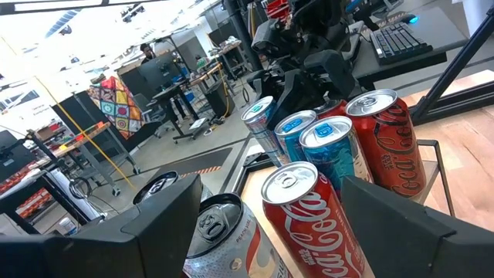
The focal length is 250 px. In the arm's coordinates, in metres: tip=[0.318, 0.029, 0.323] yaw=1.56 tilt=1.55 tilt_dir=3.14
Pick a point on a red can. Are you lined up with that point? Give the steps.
Red can: pixel (304, 212)
Where the gripper would land, going straight down: below the image
Error right in the image ≈ 0.002 m
Error up in the image ≈ 0.067 m
Image right, in the arm's axes = (cos(yaw), sin(yaw)) = (cos(1.56), sin(1.56)) = (0.011, 1.000)
Image up, in the arm's axes = (-sin(yaw), cos(yaw)) = (-1.000, 0.011)
Move = error right · image right + error up · image up = 0.002 · (0.011, 1.000) + 0.067 · (-1.000, 0.011) = (-0.067, 0.003) m
Target = tip + move = (0.318, 0.029) + (-0.067, 0.003) = (0.251, 0.032) m
Distance to move = √((-0.067)² + 0.003²) = 0.067 m
Lined up (within 0.02 m)? 0.067 ≥ 0.02, so no
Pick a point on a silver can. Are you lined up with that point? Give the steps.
Silver can: pixel (224, 231)
Where the gripper would land, going straight down: below the image
Error right in the image ≈ -0.044 m
Error up in the image ≈ 0.029 m
Image right, in the arm's axes = (cos(yaw), sin(yaw)) = (cos(1.56), sin(1.56)) = (0.011, 1.000)
Image up, in the arm's axes = (-sin(yaw), cos(yaw)) = (-1.000, 0.011)
Move = error right · image right + error up · image up = -0.044 · (0.011, 1.000) + 0.029 · (-1.000, 0.011) = (-0.029, -0.044) m
Target = tip + move = (0.318, 0.029) + (-0.029, -0.044) = (0.289, -0.015) m
Distance to move = √((-0.029)² + (-0.044)²) = 0.053 m
Lined up (within 0.02 m)? 0.053 ≥ 0.02, so no
